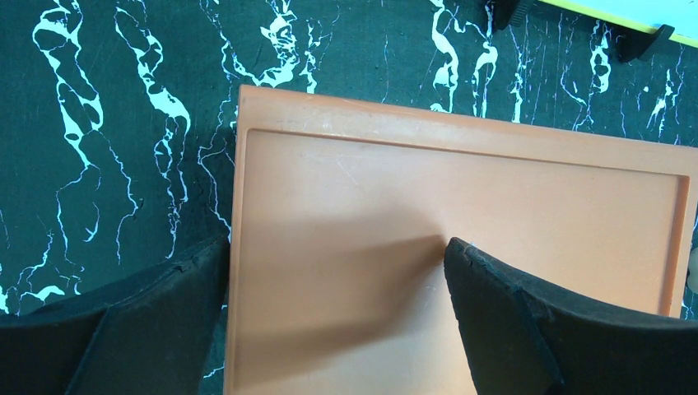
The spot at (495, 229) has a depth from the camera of 155 millimeters.
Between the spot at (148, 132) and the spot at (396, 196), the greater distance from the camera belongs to the spot at (148, 132).
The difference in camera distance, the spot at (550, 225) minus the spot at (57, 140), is -69 millimeters.
